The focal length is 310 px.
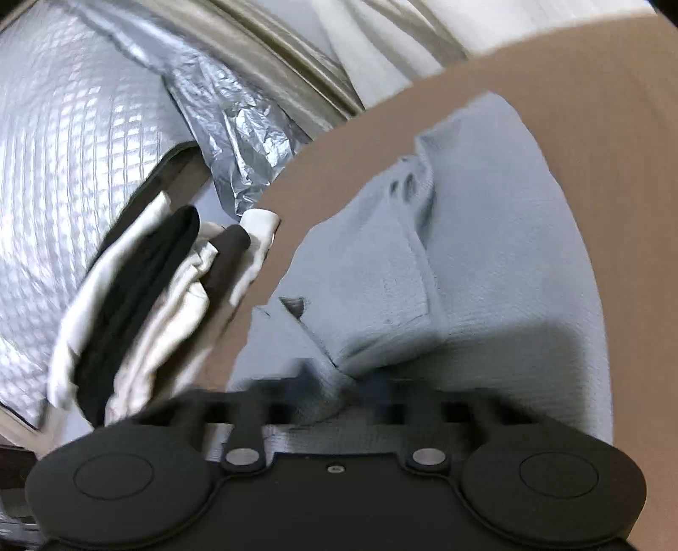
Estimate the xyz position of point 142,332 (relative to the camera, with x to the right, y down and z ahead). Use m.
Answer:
(-0.241, 0.044, 0.331)

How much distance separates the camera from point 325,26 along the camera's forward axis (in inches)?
24.07

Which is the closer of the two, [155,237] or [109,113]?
[155,237]

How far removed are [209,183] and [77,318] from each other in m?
0.906

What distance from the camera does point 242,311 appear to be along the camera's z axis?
37.8 centimetres

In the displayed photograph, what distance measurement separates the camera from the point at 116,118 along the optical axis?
715 millimetres

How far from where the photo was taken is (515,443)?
0.182 ft

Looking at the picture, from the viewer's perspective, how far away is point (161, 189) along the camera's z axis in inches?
37.70

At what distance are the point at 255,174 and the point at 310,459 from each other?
44.21 inches

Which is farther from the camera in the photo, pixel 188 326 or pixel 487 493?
pixel 188 326

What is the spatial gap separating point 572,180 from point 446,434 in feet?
0.488

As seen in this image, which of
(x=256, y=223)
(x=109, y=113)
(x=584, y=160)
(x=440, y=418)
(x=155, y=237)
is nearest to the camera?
(x=440, y=418)

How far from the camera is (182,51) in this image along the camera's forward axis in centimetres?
79.8

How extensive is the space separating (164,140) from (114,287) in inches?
27.94

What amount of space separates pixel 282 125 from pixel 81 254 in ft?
2.769

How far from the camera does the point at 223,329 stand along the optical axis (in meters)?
0.391

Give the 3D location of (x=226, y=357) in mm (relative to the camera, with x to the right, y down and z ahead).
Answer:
(-123, 68, 328)

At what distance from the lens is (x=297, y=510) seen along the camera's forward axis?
4.3 centimetres

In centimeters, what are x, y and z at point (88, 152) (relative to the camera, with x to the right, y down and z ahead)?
(-80.3, -46.2, 69.2)

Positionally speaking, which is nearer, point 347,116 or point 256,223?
point 256,223

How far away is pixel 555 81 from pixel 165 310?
1.557 ft

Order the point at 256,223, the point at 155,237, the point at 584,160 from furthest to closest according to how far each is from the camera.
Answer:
the point at 256,223 → the point at 155,237 → the point at 584,160

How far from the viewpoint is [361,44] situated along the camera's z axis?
61.4 cm
